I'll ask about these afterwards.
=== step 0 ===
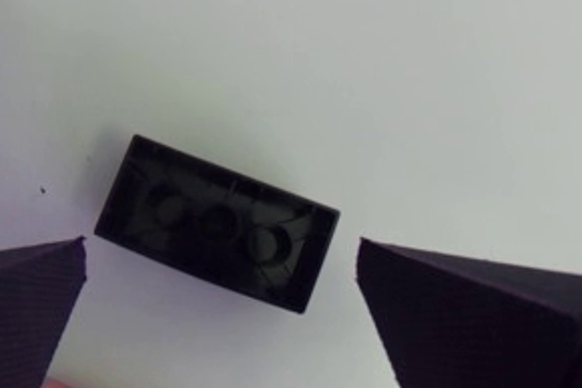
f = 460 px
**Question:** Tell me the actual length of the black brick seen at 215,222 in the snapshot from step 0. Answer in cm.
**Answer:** 6.4 centimetres

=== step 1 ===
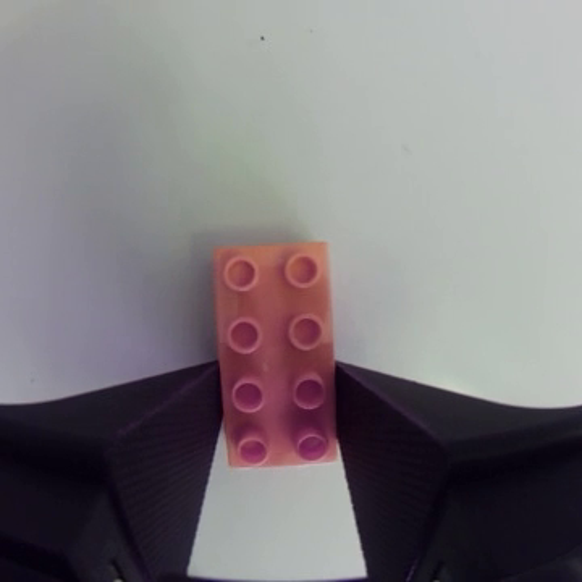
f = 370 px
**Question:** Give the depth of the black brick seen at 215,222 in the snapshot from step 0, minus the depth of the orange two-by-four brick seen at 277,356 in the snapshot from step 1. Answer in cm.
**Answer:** 3.3 centimetres

